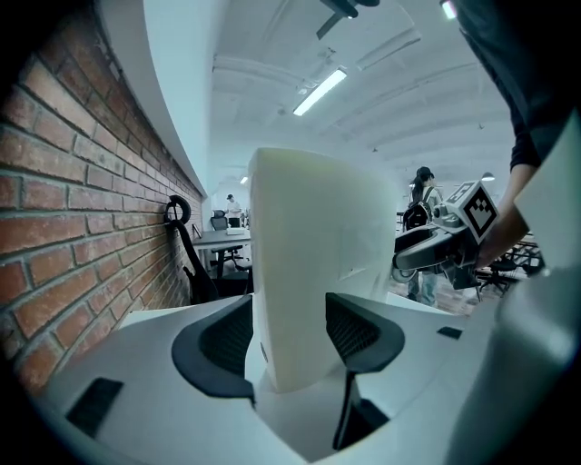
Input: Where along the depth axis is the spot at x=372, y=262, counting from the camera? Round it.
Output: 0.13m
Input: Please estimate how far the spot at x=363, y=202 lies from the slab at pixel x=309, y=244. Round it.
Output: 0.07m
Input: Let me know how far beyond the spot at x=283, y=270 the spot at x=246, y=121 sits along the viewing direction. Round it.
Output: 2.45m
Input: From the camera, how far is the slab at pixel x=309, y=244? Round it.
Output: 0.11m
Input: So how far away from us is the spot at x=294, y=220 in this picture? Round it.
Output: 0.10m
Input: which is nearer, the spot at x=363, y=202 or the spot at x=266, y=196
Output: the spot at x=266, y=196
